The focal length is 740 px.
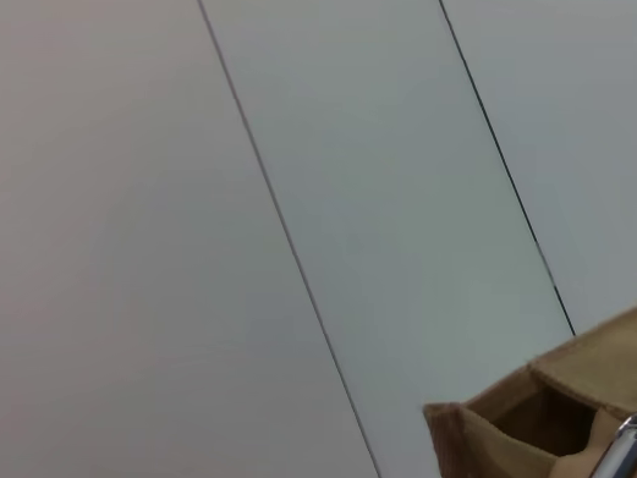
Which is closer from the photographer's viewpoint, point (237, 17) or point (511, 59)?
point (237, 17)

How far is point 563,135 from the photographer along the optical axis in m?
0.88

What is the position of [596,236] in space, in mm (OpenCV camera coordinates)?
(326, -3, 882)

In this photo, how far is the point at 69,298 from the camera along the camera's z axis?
0.47 metres

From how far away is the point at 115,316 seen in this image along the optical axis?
19.20 inches

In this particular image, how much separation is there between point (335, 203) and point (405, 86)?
0.21 meters

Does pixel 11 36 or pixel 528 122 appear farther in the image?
pixel 528 122

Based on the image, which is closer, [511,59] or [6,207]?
[6,207]

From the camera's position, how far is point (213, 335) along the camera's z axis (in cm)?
54.0

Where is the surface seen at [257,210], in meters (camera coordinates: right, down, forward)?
(-0.050, -0.023, 0.604)

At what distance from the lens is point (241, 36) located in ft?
2.13

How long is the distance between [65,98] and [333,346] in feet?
0.94

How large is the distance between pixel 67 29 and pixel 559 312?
0.66 metres

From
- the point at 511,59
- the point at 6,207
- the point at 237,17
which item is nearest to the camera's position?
the point at 6,207

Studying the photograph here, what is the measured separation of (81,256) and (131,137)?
0.328 feet

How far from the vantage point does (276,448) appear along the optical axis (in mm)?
557

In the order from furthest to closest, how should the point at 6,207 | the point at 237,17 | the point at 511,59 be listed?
the point at 511,59, the point at 237,17, the point at 6,207

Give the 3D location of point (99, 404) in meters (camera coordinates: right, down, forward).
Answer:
(-0.137, 0.103, 0.467)

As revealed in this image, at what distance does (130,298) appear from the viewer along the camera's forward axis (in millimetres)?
498

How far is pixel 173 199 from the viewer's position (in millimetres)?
544

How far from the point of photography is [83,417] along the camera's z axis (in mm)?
459

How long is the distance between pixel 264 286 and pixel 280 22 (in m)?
0.26

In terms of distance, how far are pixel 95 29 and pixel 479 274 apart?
0.48 m
